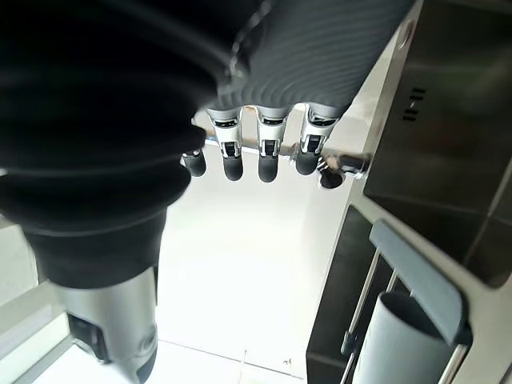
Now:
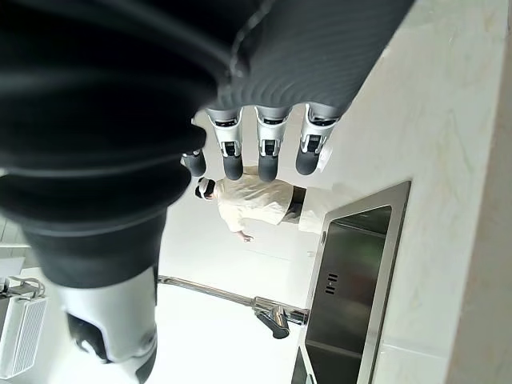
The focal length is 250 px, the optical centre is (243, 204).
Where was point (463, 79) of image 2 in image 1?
out of view
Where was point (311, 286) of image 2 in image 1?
[380, 115]
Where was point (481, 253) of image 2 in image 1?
out of view
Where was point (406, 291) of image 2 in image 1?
out of view
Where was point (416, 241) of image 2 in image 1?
out of view
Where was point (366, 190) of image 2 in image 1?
out of view
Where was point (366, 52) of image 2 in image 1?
on the gripper
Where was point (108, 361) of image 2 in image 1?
on the gripper
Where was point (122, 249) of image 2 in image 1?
on the gripper
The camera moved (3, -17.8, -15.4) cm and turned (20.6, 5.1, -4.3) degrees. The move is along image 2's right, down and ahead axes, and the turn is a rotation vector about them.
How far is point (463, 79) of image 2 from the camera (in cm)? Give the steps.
Same point in image 1: out of view, so can't triangulate
Depth ~ 23.7 cm
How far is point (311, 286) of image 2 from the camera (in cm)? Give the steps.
Same point in image 1: (380, 115)
Lens distortion: small
Corrected for the turn = (380, 115) rotated by (-20.6, -5.1, 4.3) degrees = (349, 219)
Parallax in y = 219 - 286 = -67 px
Pixels from centre = 219 - 204 = 15 px
Depth = (focal length * move down - pixels from centre * move ahead) / parallax = (250 * (-17.8) - 15 * (-15.4)) / (-67) = (-4450 - (-231)) / (-67) = -4219 / (-67) = 63.0 cm
